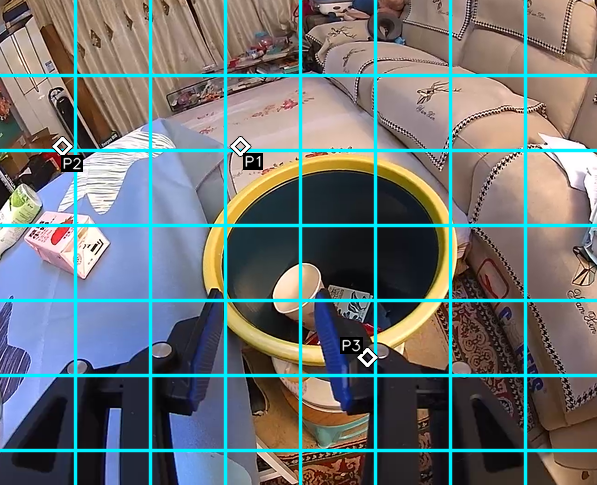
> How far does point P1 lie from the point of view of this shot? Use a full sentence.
From the lens, point P1 is about 138.2 cm away.
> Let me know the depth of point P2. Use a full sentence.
Point P2 is at a depth of 168.3 cm.
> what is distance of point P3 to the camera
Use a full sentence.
From the lens, point P3 is about 7.7 cm away.
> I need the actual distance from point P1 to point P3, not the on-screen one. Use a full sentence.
A string stretched from point P1 to point P3 would measure 144.1 cm.
